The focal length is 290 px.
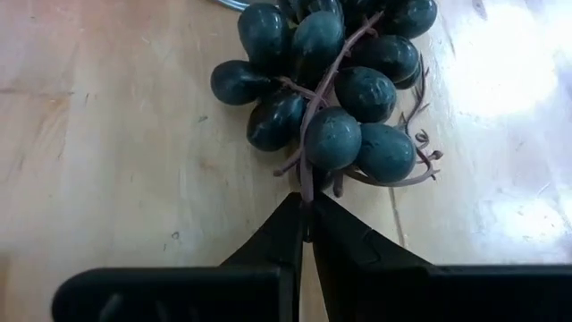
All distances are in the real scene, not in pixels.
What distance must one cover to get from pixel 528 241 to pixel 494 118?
0.06 m

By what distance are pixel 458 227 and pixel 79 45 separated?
185mm

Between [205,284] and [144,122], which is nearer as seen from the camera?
[205,284]

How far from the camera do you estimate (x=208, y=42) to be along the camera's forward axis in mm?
138

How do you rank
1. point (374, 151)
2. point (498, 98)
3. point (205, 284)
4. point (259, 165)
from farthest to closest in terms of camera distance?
point (498, 98) → point (259, 165) → point (374, 151) → point (205, 284)

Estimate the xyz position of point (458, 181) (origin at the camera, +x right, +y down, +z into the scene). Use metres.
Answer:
(0.080, 0.010, 0.134)

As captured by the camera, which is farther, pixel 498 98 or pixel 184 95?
pixel 498 98

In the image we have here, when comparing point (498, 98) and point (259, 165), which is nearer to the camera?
point (259, 165)

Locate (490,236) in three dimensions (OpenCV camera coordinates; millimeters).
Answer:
(91, 34, 127)

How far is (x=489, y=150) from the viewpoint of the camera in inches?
5.58

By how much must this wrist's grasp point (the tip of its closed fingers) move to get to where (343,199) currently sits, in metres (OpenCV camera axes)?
(0.014, -0.002, 0.014)

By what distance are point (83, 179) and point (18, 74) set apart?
0.181 ft

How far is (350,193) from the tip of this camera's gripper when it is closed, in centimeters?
2.3

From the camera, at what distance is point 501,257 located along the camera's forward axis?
0.12 meters

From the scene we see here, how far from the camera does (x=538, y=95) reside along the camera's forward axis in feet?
0.52

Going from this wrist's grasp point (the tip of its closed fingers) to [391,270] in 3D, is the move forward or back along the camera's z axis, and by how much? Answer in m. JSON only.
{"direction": "back", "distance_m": 0.056}

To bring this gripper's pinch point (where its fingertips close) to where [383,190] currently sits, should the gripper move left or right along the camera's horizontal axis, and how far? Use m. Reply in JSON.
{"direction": "right", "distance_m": 0.033}

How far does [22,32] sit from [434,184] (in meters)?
0.19

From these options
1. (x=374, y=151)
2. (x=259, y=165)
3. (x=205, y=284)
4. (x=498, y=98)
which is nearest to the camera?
(x=205, y=284)

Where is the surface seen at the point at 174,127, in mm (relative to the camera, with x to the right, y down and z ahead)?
(-46, -14, 122)

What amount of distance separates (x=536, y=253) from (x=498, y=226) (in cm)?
2.0

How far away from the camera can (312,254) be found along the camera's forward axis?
11.4 centimetres

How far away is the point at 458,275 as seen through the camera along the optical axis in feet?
0.11

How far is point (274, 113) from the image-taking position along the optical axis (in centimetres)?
10.8

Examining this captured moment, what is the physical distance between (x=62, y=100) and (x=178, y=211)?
0.07 m

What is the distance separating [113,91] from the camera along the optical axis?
4.85 inches

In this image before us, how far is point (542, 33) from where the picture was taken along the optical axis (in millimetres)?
175
